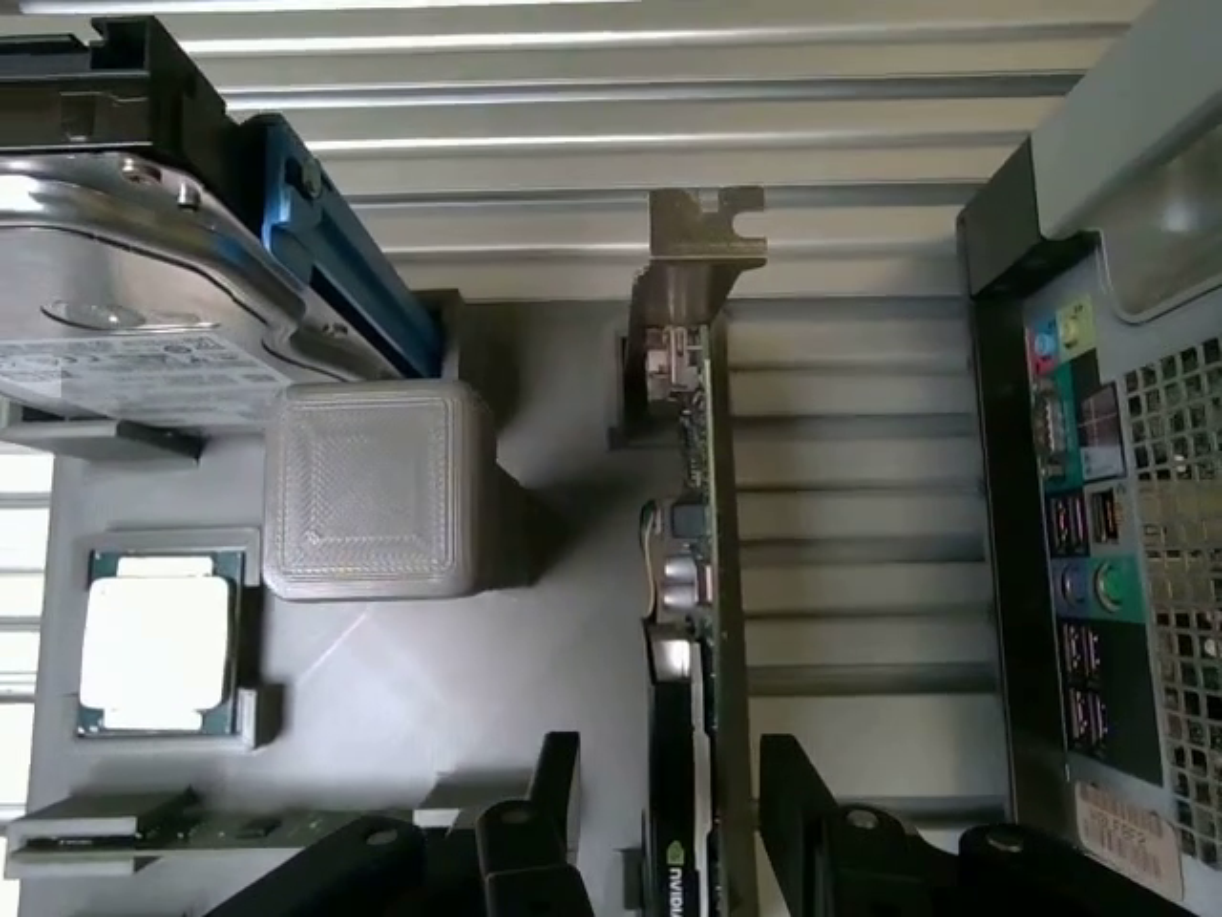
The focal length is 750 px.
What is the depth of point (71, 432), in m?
0.20
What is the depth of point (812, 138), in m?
0.26
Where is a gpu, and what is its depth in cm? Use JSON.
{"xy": [692, 554], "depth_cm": 16.1}
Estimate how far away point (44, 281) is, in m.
0.12
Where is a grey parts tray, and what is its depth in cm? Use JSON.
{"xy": [476, 707], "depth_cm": 22.8}
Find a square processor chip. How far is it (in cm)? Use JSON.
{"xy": [159, 646], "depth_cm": 21.7}
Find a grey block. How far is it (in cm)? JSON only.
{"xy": [373, 490], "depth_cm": 9.5}
